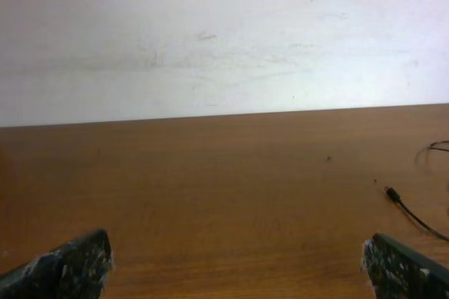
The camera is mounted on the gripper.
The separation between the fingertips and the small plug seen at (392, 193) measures 330 millimetres.
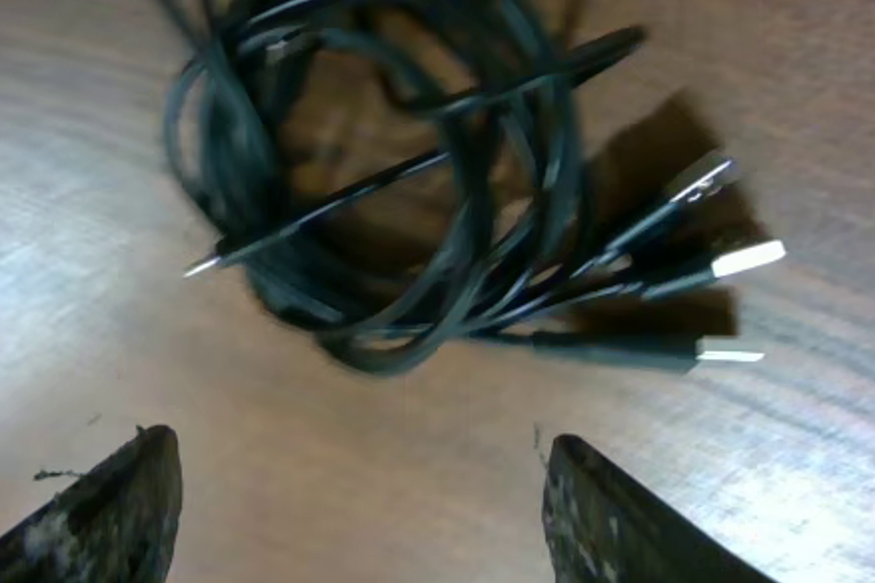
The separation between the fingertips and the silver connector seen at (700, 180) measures 100 millimetres.
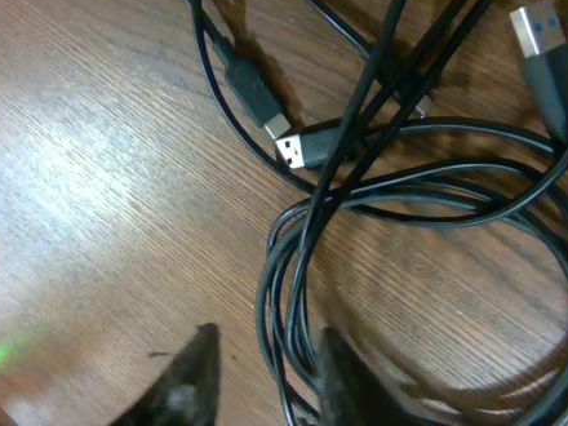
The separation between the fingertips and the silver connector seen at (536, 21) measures 109 millimetres.
